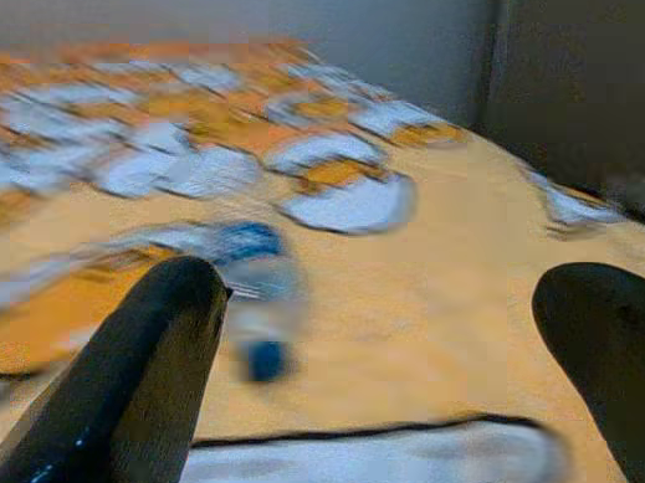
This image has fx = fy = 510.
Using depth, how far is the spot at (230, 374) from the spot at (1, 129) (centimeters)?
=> 61.6 cm
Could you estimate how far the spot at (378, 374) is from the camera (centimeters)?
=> 31.8 cm
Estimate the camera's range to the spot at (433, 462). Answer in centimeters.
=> 28.0 cm
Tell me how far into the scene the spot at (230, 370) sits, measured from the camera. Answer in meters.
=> 0.318 m
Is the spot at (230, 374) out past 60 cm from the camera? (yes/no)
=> No
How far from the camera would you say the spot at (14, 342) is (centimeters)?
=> 33.9 cm
